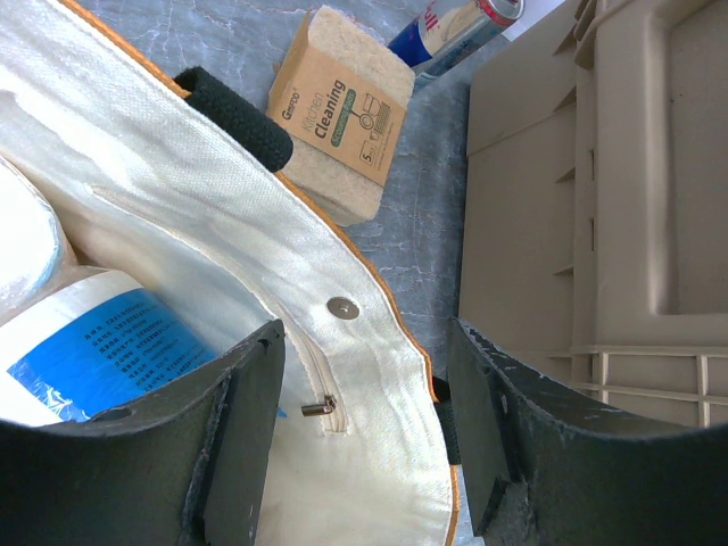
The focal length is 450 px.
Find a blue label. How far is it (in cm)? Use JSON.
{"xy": [127, 347], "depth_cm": 18.2}
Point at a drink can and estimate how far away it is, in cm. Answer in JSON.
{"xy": [451, 29], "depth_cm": 35.8}
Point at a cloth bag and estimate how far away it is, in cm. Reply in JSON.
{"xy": [155, 193], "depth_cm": 14.4}
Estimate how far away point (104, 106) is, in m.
0.114
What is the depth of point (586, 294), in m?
0.280
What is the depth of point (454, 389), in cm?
13.5
